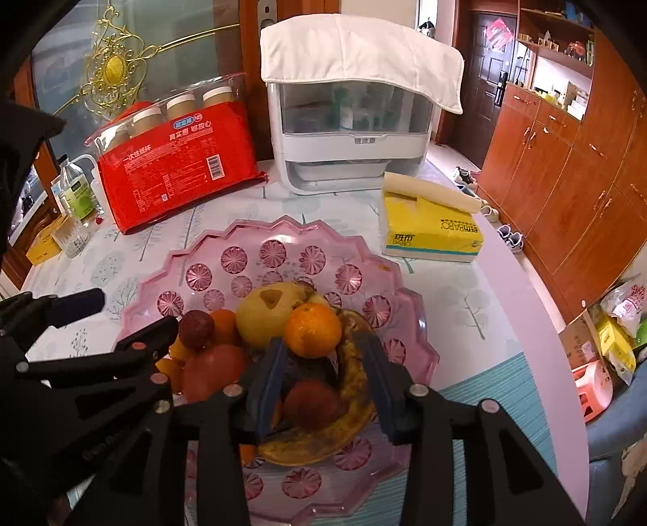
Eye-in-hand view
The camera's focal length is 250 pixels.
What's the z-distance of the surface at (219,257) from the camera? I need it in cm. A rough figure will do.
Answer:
25 centimetres
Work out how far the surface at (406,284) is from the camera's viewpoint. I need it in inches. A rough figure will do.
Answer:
11 inches
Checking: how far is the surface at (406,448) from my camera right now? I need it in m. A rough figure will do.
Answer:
0.12 metres
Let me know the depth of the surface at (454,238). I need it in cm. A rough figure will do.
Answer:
28 centimetres
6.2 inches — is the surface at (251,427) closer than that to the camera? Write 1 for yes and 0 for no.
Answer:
1
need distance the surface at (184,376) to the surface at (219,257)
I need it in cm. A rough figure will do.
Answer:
13 centimetres
